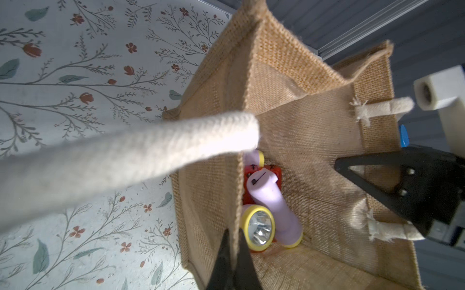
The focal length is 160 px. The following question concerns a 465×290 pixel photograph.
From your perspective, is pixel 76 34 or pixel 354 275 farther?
pixel 76 34

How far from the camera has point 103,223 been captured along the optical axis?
0.756ft

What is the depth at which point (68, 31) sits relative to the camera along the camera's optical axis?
23.7cm

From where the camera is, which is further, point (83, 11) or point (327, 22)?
point (327, 22)

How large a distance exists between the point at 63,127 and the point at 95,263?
0.180m

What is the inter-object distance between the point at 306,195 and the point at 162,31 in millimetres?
375

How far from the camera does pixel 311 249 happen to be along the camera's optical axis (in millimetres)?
223

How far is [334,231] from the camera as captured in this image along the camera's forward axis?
0.666ft

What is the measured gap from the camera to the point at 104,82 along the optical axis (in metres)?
0.253

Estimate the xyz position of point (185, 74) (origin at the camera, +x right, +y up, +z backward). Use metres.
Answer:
(-0.095, 0.134, -0.332)

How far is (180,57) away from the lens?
33.0 centimetres

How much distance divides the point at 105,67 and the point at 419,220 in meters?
0.421

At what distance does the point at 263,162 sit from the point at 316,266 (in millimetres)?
143

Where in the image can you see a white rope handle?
(126, 161)

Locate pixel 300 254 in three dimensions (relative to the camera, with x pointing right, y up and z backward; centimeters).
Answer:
(9.3, -13.9, -21.8)

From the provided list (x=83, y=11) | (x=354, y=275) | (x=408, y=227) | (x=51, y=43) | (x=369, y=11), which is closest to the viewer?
(x=408, y=227)

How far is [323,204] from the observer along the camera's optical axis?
0.212 meters

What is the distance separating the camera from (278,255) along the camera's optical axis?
222 millimetres
